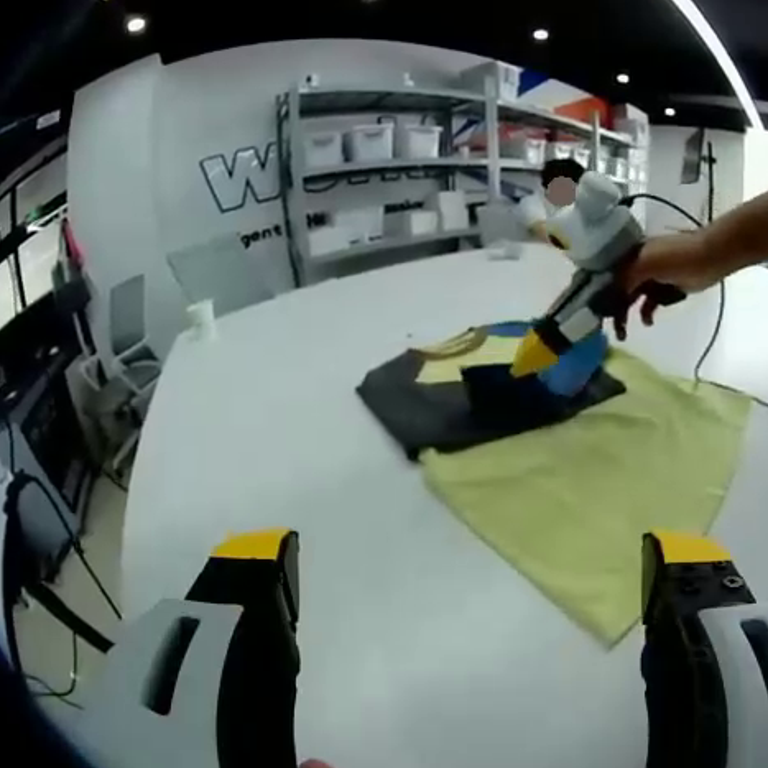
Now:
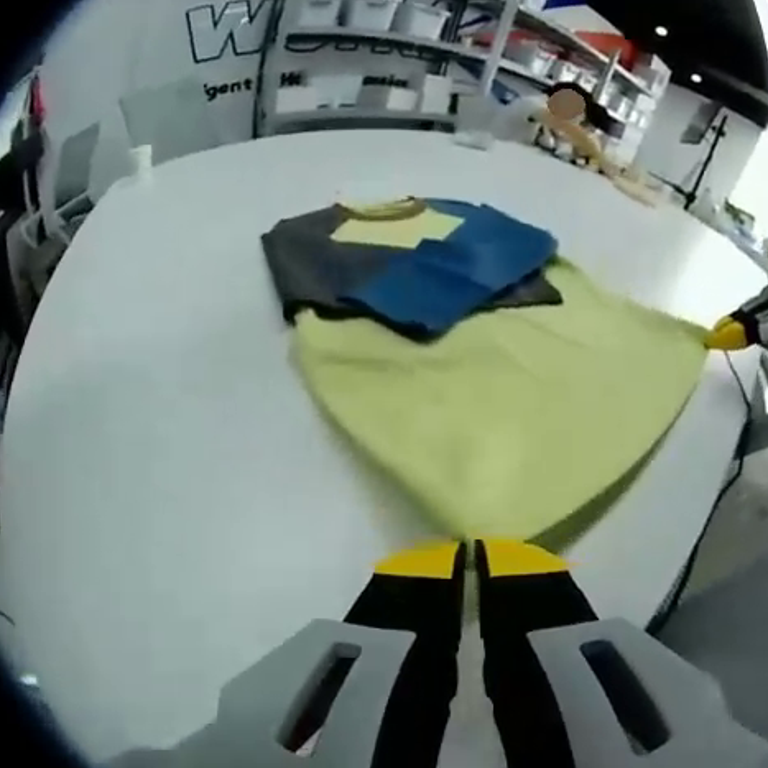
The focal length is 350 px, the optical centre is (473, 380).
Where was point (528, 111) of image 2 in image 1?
[540, 204]
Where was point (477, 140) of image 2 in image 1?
[509, 251]
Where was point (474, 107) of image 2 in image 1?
[493, 216]
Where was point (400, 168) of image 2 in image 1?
[452, 299]
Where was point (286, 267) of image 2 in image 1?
[393, 415]
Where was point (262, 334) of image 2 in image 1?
[391, 474]
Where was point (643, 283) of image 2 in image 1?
[687, 353]
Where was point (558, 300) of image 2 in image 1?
[622, 388]
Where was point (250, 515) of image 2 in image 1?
[416, 616]
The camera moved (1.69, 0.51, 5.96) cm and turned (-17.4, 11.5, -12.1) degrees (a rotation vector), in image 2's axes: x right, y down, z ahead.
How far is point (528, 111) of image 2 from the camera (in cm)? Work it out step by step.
Same point in image 1: (540, 204)
Lens distortion: too large to triangulate
Estimated depth ≈ 122.2 cm
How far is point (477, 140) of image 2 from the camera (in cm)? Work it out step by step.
Same point in image 1: (509, 251)
Lens distortion: too large to triangulate
Estimated depth ≈ 90.1 cm
